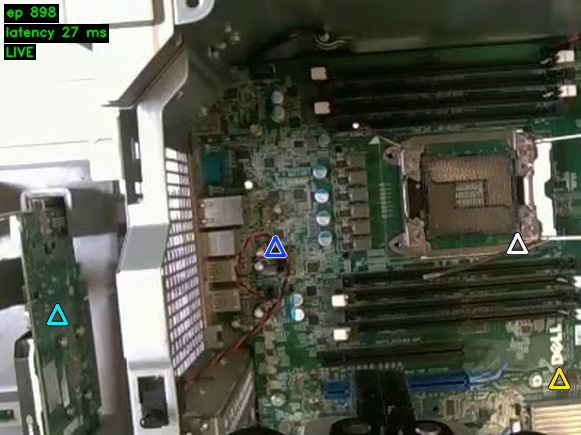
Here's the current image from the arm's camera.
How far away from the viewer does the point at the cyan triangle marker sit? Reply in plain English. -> 13.0 inches or so.
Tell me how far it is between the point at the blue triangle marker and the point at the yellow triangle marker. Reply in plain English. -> About 7.8 inches.
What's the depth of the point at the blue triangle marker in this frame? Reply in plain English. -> Somewhere near 14.1 inches.
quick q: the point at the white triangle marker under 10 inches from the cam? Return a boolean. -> false
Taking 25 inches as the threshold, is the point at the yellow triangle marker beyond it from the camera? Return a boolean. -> false
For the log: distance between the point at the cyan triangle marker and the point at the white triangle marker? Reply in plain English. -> They're about 10.8 inches apart.
